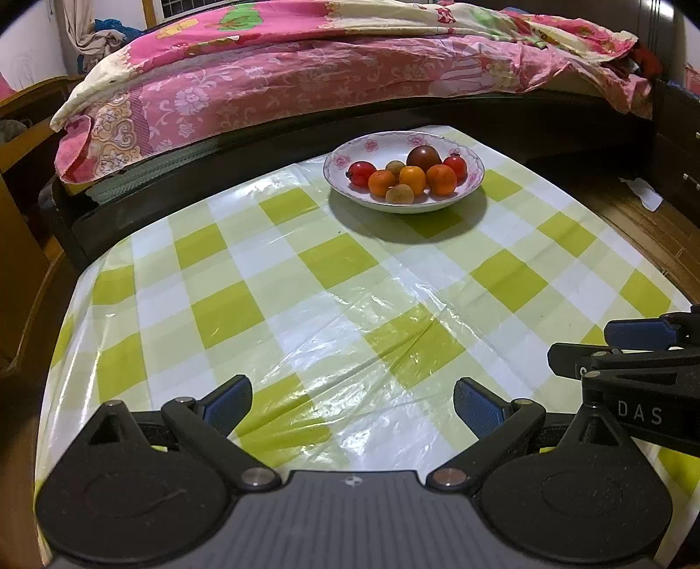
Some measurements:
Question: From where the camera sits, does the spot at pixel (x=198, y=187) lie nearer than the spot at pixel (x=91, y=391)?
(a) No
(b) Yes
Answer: a

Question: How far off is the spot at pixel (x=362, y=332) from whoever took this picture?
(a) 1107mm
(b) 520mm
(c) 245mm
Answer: c

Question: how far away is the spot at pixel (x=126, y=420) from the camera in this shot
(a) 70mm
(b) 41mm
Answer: a

